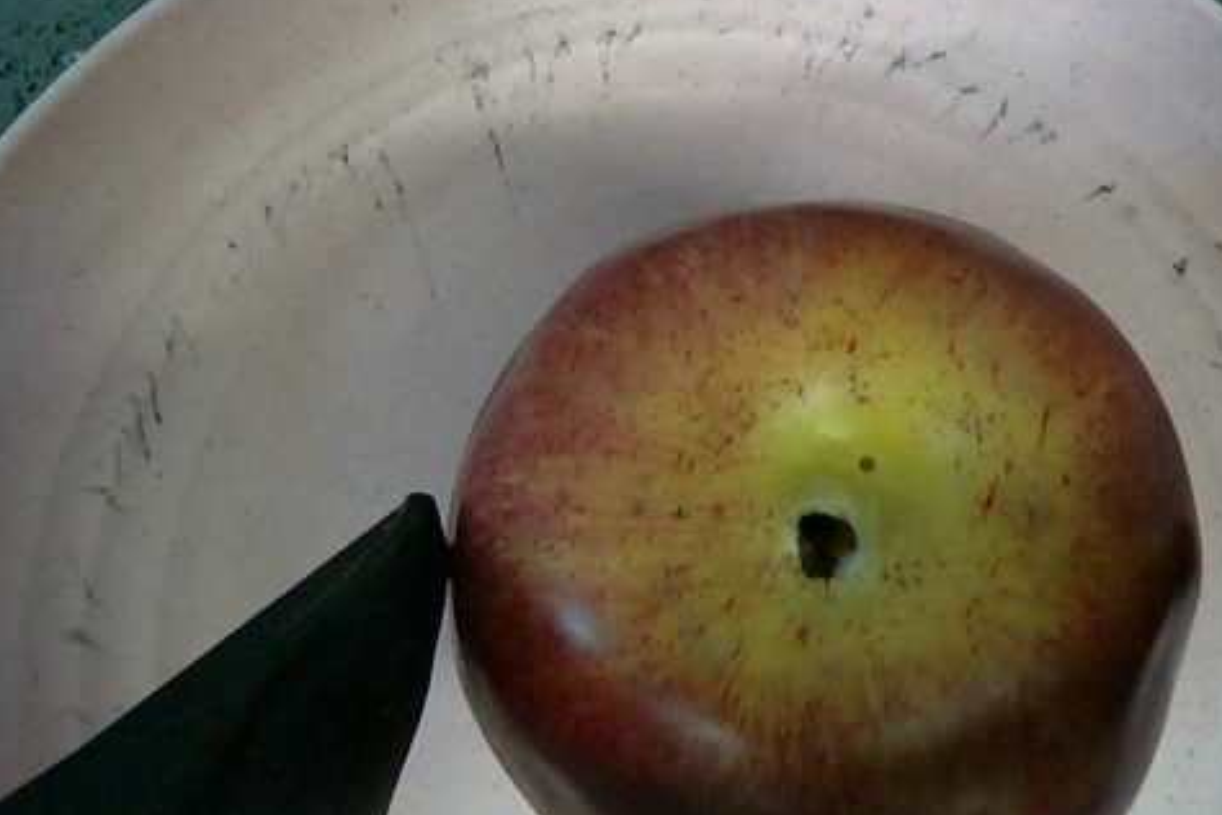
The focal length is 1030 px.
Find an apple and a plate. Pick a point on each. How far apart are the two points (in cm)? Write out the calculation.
Apple: at (826, 514), depth ≈ 8.6 cm
Plate: at (241, 272), depth ≈ 15.0 cm
Gap across the image ≈ 8.5 cm
Depth gap = 15.0 - 8.6 = 6.4 cm
Straight-line distance = sqrt(gap across the image^2 + depth gap^2) = sqrt(8.5^2 + 6.4^2) = 10.6 cm
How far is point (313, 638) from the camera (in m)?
0.078
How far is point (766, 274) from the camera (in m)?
0.092
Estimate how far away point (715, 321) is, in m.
0.090
